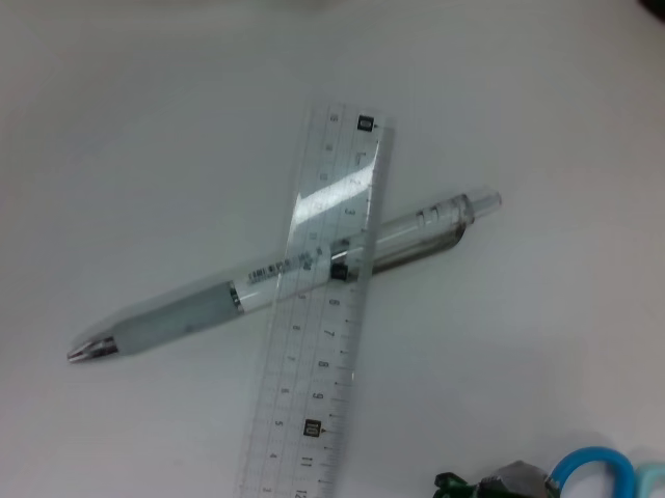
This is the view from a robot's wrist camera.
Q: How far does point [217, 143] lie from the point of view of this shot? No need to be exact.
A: 22 centimetres
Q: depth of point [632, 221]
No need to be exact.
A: 22 centimetres
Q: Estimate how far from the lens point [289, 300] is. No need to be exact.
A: 21 centimetres
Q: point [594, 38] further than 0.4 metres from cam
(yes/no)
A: no
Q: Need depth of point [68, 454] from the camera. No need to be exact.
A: 20 centimetres
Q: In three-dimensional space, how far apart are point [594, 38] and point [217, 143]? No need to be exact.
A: 14 centimetres
